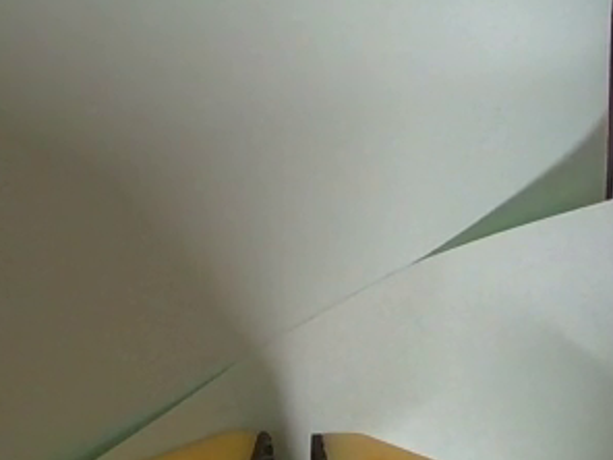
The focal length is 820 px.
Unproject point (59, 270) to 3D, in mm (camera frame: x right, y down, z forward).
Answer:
(-22, 4, 72)

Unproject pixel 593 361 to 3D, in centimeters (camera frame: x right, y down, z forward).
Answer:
(4.8, 2.2, 14.0)

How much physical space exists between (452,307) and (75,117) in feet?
0.20

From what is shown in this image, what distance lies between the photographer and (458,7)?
0.10 metres

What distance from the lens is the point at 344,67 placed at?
0.289 ft

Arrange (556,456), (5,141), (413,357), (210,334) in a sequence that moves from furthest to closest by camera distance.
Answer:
(556,456)
(413,357)
(210,334)
(5,141)

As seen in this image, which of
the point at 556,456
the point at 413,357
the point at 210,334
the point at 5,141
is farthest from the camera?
the point at 556,456

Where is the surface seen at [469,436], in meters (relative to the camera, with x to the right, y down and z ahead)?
(0.023, 0.030, 0.121)

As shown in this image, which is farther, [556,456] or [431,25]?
[556,456]

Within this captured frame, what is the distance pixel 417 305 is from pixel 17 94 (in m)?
0.06

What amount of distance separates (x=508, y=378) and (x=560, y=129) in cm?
3.7

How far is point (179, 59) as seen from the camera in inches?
2.92

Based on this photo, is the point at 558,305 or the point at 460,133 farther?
the point at 558,305

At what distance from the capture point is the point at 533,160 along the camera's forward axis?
11.6cm

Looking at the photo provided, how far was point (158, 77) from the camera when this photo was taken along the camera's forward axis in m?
0.07

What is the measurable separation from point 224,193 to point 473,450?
63mm

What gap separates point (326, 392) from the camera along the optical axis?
3.92 inches

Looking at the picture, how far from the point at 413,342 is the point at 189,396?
3.4cm

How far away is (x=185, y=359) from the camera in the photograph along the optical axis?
8.5cm

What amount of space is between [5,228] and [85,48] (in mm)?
17

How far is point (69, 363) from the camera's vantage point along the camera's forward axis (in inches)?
2.98

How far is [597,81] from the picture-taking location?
12.2 centimetres

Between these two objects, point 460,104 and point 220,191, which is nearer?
point 220,191
